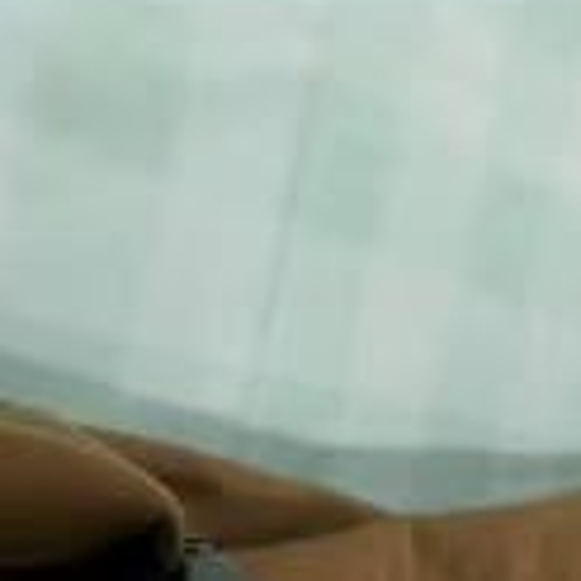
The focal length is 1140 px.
What's the depth of the surface at (418, 158) in this frame (cm)? Just the number.
Answer: 33.6
hey which is further back, the surface at (550, 54) or the surface at (63, 333)
Answer: surface at (550, 54)
In three-dimensional space, how far apart are the surface at (276, 158) and the surface at (526, 54) (cm)? Just the number.
Answer: 10.9
The surface at (526, 54) nearer to the lens than the surface at (238, 469)? (Y/N)
Answer: N.
what is distance of the surface at (299, 35) to the camera
Measure in cm. Just the number.
Answer: 29.8
If I'm looking through this camera, how far away is the surface at (276, 158) (cm)? Just the number.
Answer: 29.7
